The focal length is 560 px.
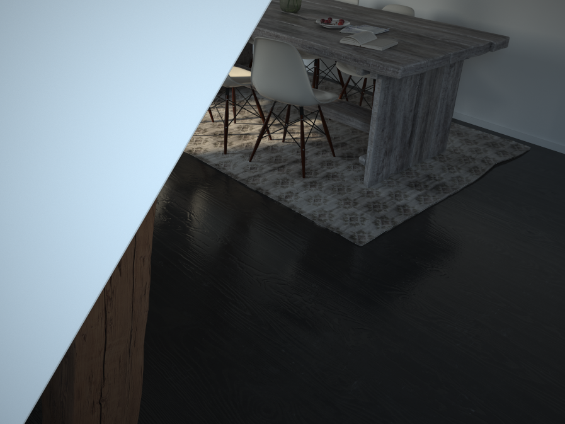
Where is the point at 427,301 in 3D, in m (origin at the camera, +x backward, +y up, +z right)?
(-2.35, -0.38, 0.61)

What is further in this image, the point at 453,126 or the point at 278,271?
the point at 453,126

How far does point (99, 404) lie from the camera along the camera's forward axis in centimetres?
111

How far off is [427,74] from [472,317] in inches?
60.5

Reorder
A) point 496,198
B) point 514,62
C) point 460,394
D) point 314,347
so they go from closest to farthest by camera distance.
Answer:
1. point 460,394
2. point 314,347
3. point 496,198
4. point 514,62

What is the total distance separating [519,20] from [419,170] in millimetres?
1311

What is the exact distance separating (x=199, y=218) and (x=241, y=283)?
58 centimetres

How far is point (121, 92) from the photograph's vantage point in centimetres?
26

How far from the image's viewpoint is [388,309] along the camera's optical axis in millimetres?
2296

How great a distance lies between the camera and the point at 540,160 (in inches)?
145

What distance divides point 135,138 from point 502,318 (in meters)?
2.26

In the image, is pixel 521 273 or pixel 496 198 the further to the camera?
pixel 496 198

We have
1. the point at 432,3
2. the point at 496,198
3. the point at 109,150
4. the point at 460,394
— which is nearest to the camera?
the point at 109,150

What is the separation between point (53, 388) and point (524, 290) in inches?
79.4

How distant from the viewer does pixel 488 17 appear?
3.89m

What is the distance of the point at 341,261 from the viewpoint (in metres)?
2.58

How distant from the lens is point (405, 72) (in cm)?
265

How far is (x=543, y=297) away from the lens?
7.88 feet

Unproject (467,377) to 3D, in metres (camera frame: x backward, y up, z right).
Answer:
(-1.98, -0.59, 0.66)

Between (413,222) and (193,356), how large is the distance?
143 centimetres

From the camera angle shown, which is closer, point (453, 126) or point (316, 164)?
point (316, 164)

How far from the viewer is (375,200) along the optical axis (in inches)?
122

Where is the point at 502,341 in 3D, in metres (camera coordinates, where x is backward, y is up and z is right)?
(-2.15, -0.50, 0.85)
